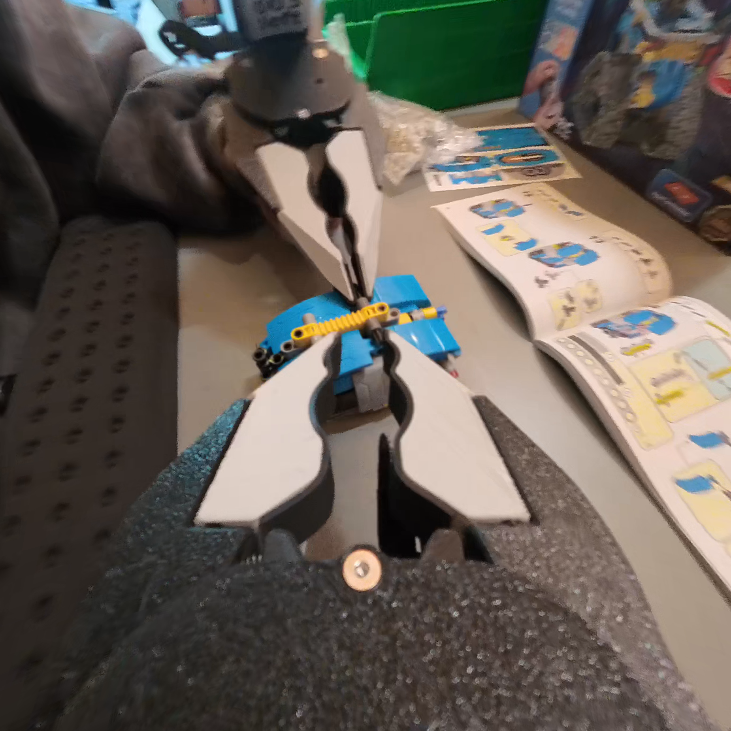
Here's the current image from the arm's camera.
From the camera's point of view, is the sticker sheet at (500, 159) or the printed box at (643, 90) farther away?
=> The sticker sheet is the farther one.
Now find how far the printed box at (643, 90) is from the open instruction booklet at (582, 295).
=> Roughly 229 millimeters in a straight line.
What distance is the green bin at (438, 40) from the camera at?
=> Roughly 372 millimeters from the viewpoint.
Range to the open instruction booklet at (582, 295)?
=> 245 millimeters, roughly.
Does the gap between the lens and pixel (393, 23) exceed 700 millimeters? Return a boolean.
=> false
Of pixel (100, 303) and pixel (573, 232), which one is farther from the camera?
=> I think pixel (573, 232).
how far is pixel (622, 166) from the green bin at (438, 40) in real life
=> Approximately 253 millimeters.
